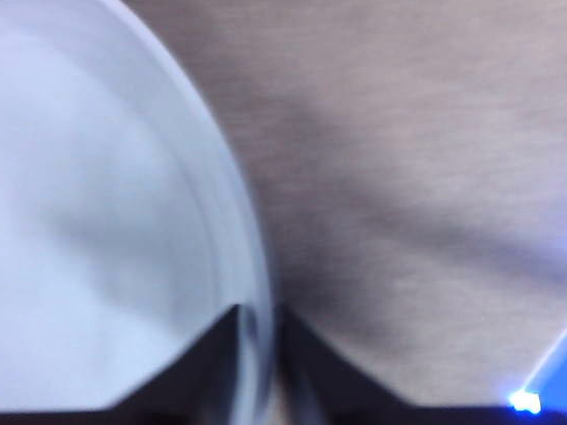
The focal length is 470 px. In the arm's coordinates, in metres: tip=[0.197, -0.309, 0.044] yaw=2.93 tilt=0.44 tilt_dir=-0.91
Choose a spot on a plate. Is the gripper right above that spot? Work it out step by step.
Plate: at (56, 223)
Where the gripper would land: (297, 305)
Gap right in the picture ~ -0.083 m
Gap up in the picture ~ 0.027 m
Picture right, in the arm's axes = (cos(yaw), sin(yaw)) = (cos(2.93), sin(2.93)) = (-0.978, 0.210)
Picture up, in the arm's axes = (-sin(yaw), cos(yaw)) = (-0.210, -0.978)
Move = gap right * picture right + gap up * picture up = -0.083 * (-0.978, 0.210) + 0.027 * (-0.210, -0.978) = (0.076, -0.044) m
New position = tip + move = (0.197, -0.309) + (0.076, -0.044) = (0.273, -0.353) m
Length of the move = sqrt(0.076**2 + (-0.044)**2) = 0.088 m
Lined up (within 0.02 m)? 0.088 >= 0.02, so no
